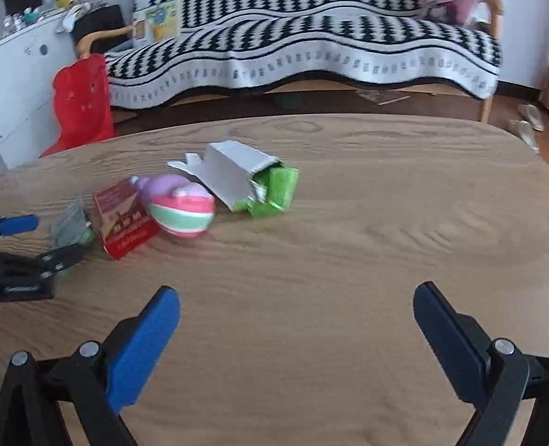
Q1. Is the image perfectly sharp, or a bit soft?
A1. A bit soft and blurry.

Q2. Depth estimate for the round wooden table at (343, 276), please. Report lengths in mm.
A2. approximately 198 mm

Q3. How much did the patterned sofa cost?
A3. Can't tell from the photo.

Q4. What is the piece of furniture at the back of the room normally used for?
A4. It is normally used for sitting or lounging on.

